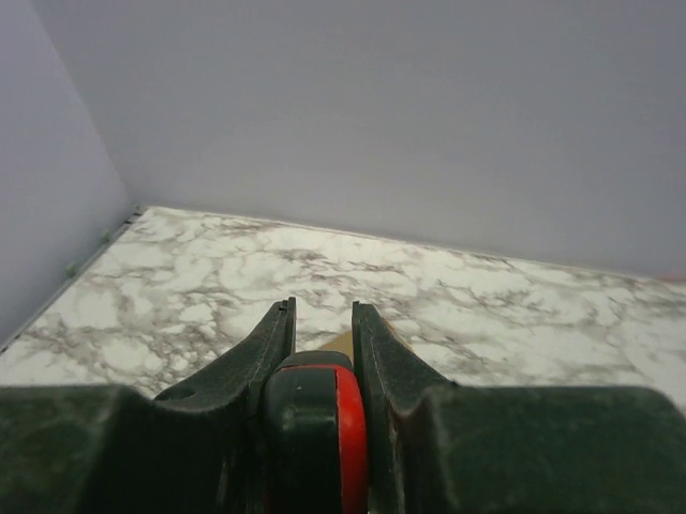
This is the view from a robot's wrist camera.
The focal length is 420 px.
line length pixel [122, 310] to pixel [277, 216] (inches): 13
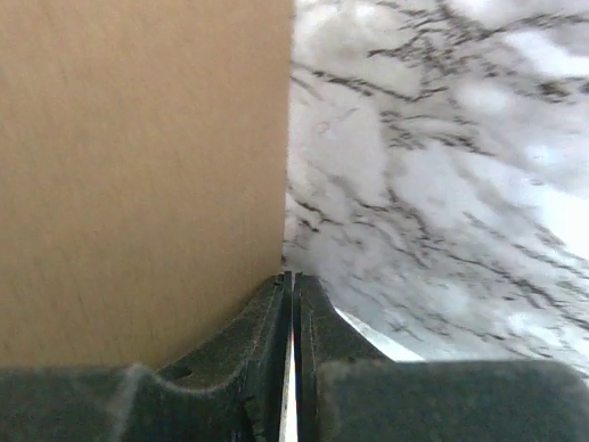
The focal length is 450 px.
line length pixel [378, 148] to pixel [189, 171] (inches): 2
